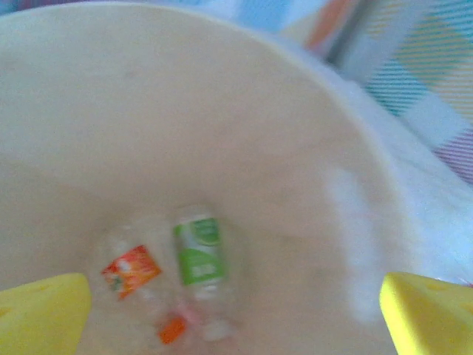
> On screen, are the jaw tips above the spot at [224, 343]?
yes
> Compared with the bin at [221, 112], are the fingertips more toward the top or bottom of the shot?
bottom
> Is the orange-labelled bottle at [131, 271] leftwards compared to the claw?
yes
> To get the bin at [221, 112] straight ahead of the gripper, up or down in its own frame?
up
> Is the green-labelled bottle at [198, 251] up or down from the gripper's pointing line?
down
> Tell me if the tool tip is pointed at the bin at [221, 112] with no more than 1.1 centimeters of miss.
no
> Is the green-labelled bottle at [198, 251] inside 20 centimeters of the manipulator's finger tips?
no
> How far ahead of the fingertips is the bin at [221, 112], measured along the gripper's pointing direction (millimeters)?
147 millimeters
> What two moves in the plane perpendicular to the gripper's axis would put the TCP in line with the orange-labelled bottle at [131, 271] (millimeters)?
left by 114 millimeters, down by 166 millimeters
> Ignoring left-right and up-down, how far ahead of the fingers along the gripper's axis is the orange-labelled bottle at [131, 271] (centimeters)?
18.0 centimeters
